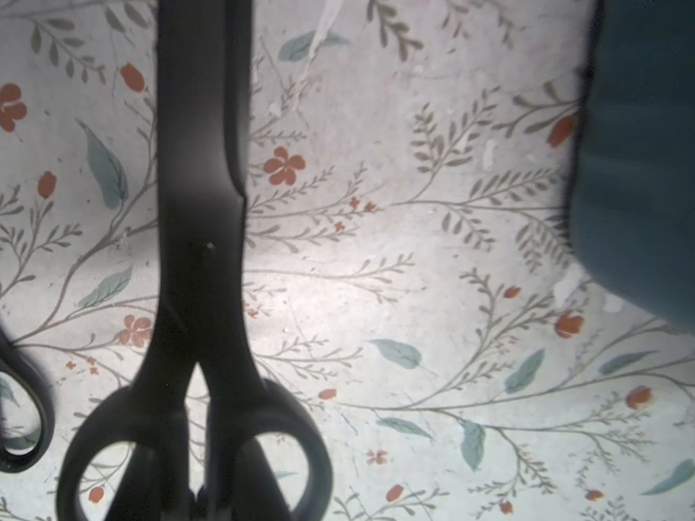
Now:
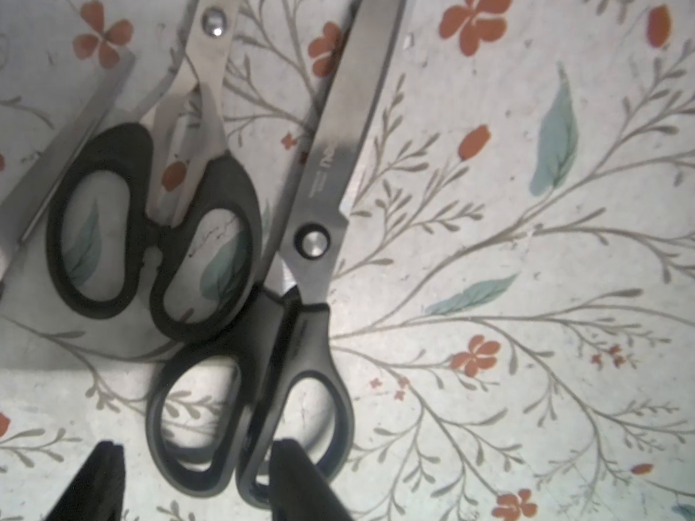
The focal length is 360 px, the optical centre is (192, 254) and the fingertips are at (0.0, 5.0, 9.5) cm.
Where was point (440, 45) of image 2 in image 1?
out of view
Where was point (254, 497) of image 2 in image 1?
[8, 465]
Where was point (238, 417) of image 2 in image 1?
out of view
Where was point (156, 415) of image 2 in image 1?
out of view
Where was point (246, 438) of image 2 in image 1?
out of view
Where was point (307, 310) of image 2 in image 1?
out of view
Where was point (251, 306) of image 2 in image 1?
out of view
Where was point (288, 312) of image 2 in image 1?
out of view
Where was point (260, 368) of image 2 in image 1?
out of view
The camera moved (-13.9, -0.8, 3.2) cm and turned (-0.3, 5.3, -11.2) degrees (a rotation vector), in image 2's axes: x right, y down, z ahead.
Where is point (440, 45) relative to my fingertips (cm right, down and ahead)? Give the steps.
In image 1: out of view, so can't triangulate
Estimated depth: about 9.1 cm
Right of the camera: about 6.3 cm
Down from the camera: about -5.0 cm
Offset = (right, down, depth) - fingertips = (6.3, -5.0, 9.1) - (0.0, 5.0, 9.5) = (6.3, -10.0, -0.4) cm
Between the fingers? no
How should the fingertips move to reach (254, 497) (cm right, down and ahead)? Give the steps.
In image 1: (8, 465)
Lens distortion: small
Corrected for the turn = (8, 465) rotated by (0.3, -5.3, 11.2) degrees = (-76, 430)
Disparity in x = -76 - 254 = -330 px
Pixels from centre = -76 - 192 = -268 px
Depth = (focal length * move right - pixels from centre * move ahead) / disparity = (360 * (-13.9) - (-268) * 3.2) / (-330) = (-5004 - (-857.6)) / (-330) = -4146.4 / (-330) = 12.6 cm
Right of the camera: about 2.2 cm
Down from the camera: about 8.0 cm
Offset = (right, down, depth) - fingertips = (2.2, 8.0, 12.6) - (0.0, 5.0, 9.5) = (2.2, 3.0, 3.1) cm
Between the fingers? no
